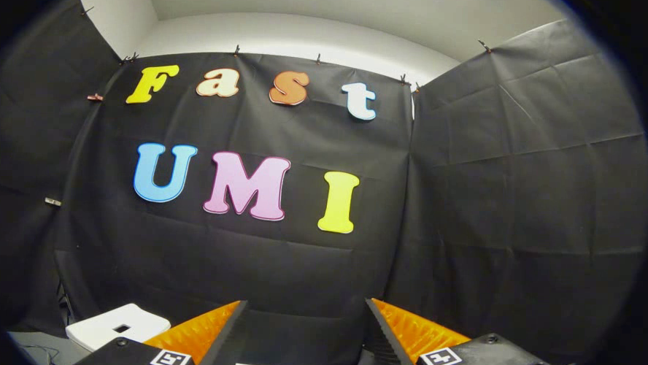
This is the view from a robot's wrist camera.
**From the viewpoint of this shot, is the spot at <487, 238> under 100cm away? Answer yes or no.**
yes

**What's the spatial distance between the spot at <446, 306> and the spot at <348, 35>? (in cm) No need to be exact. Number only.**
197

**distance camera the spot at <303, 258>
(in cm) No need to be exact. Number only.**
99

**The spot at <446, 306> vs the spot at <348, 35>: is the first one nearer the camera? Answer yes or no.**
yes

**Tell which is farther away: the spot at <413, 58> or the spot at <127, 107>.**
spot at <413, 58>

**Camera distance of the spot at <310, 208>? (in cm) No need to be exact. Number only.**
103

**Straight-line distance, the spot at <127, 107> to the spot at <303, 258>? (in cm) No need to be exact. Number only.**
137

